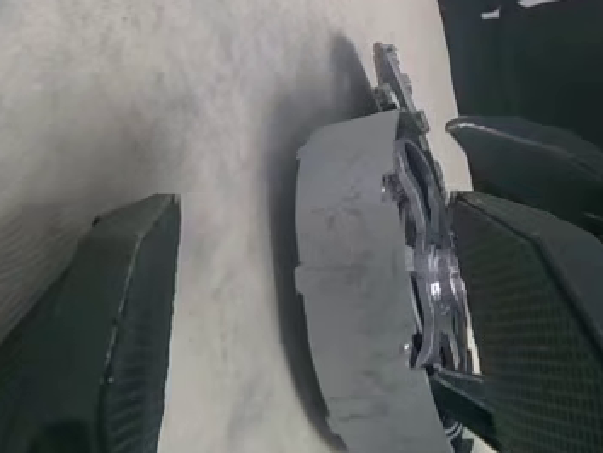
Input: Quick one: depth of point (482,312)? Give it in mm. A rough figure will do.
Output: I'd say 100 mm.
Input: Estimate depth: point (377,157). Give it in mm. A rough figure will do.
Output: About 155 mm from the camera.
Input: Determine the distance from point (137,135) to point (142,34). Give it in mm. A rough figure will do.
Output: Approximately 19 mm.
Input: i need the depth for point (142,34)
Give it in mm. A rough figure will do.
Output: It's 110 mm away.
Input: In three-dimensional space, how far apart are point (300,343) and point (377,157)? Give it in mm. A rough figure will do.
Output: Around 47 mm, point to point.
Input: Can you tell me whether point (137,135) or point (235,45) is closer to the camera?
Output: point (137,135)
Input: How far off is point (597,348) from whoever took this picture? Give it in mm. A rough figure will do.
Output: I'd say 68 mm.
